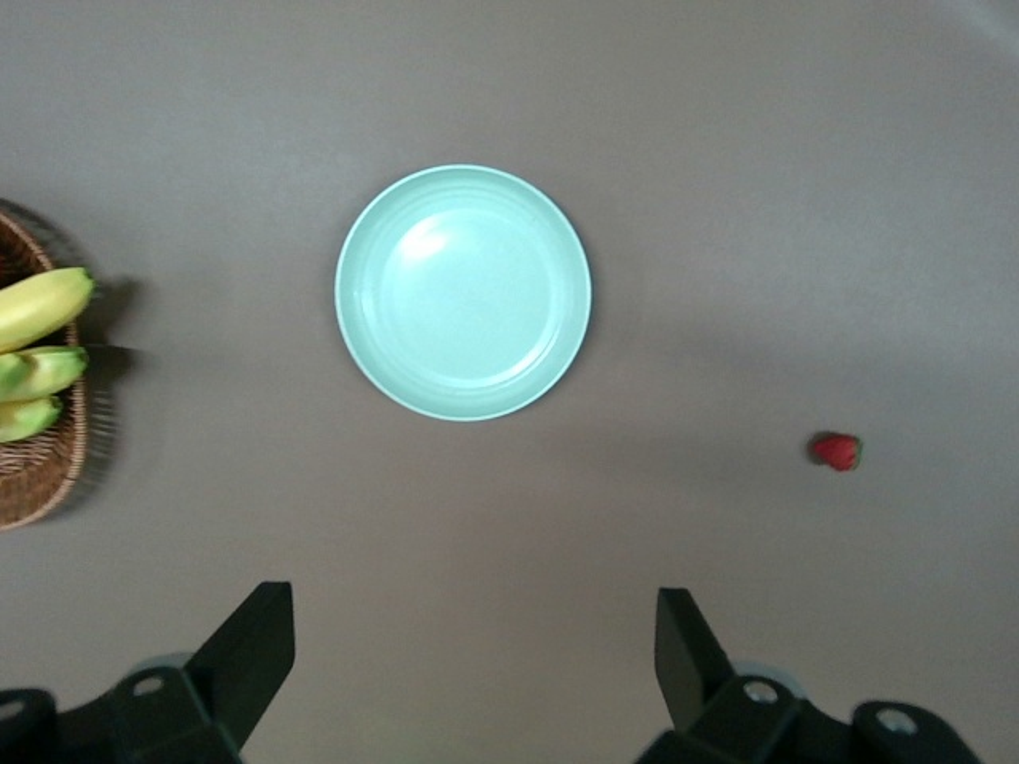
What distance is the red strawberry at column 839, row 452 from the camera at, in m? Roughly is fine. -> approximately 0.51 m
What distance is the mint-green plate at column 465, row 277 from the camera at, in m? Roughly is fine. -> approximately 0.50 m
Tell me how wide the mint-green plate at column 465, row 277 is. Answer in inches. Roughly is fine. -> approximately 8 in
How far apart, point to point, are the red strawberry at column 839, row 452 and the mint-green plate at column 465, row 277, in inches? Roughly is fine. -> approximately 13 in
